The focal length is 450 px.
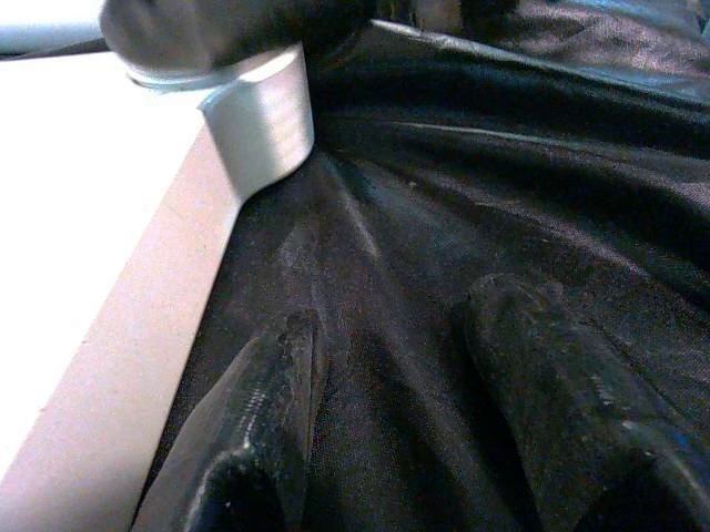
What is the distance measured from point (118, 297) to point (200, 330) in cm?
3.2

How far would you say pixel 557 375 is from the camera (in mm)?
63

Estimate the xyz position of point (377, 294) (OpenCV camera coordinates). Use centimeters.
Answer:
(0.4, 0.7, 11.4)

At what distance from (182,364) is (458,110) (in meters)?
0.113

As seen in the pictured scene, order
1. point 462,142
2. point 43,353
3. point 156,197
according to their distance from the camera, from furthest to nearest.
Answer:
point 462,142 → point 156,197 → point 43,353

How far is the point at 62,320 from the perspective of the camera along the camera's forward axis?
2.87 inches

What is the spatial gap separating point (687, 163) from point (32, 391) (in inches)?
6.27

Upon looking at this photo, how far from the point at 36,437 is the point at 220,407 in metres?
0.026

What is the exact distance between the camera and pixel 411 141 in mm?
151

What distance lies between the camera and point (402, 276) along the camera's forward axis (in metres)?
0.118

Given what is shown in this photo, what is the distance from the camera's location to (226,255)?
0.414 feet

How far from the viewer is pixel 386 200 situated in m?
0.139

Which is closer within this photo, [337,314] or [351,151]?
[337,314]

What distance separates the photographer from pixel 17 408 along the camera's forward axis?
0.063m

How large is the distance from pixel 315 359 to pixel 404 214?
2.49 inches

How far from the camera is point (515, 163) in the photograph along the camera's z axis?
13.3 centimetres

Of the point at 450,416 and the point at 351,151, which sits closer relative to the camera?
the point at 450,416

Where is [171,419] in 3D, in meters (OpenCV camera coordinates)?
(-0.040, 0.033, 0.095)

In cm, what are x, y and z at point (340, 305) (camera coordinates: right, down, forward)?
(-0.5, 1.0, 11.3)

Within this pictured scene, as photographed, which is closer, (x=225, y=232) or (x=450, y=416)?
(x=450, y=416)

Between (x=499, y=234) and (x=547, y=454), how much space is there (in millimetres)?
70

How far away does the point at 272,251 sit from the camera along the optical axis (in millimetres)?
128

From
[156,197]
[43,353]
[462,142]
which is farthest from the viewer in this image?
[462,142]
